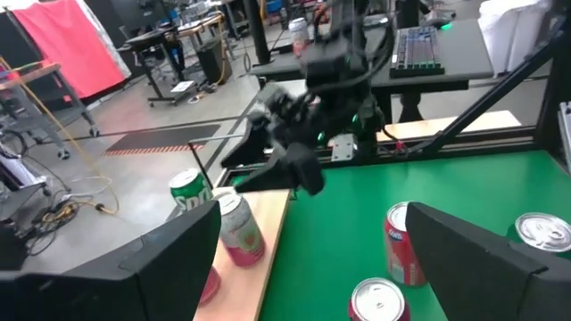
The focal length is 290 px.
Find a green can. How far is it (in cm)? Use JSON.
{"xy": [191, 192], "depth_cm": 51.0}
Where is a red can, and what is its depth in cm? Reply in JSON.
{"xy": [403, 266], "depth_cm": 40.3}
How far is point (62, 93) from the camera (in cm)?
383.3
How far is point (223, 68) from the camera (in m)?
4.450
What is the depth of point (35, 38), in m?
4.233
